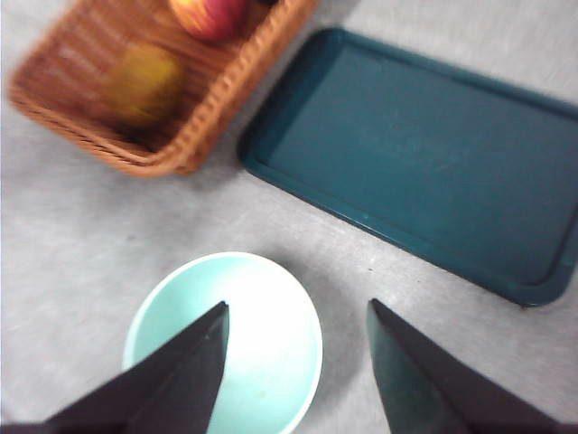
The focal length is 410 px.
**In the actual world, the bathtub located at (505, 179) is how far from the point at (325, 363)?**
Not in the image

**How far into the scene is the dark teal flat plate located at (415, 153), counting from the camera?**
About 0.325m

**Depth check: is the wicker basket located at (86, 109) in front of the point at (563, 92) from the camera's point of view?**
No

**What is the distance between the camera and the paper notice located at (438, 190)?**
Paper notice not found

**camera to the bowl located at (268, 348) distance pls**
About 0.290m

